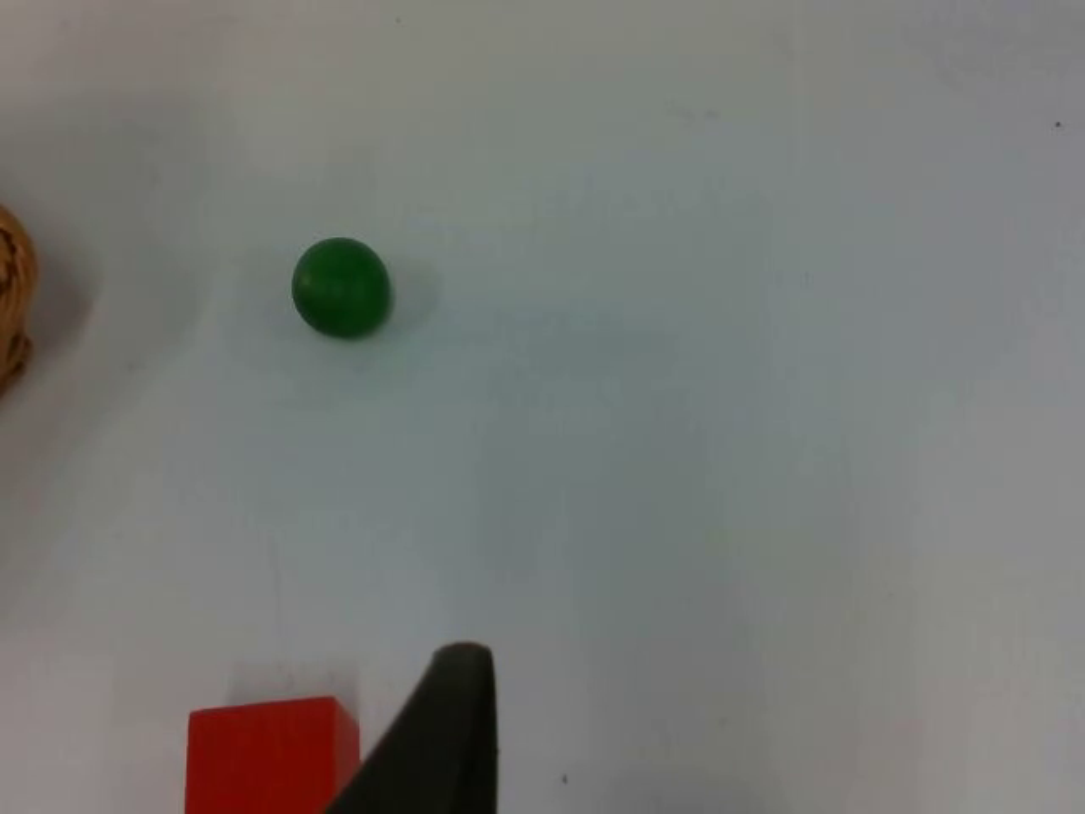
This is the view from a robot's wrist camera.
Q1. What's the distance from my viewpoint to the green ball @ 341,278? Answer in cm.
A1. 45.3 cm

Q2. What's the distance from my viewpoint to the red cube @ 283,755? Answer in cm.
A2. 34.3 cm

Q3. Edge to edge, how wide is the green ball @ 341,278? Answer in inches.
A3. 1.7 in

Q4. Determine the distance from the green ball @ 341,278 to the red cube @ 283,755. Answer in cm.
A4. 20.6 cm

